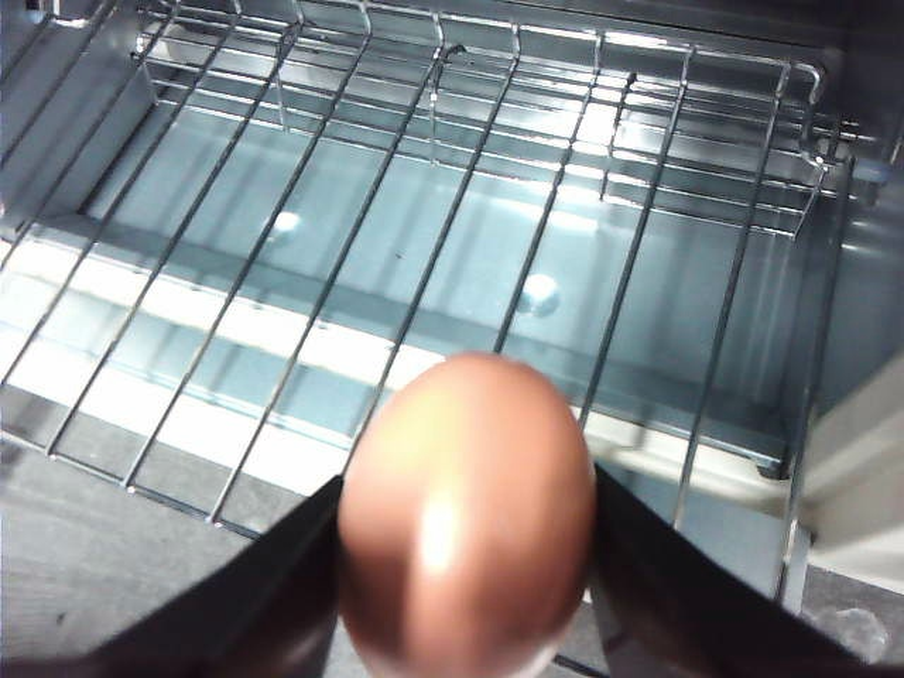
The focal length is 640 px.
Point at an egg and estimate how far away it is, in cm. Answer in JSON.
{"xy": [469, 500], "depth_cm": 8.9}
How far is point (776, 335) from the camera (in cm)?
19.7
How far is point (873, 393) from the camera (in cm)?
12.3
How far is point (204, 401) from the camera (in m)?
0.20
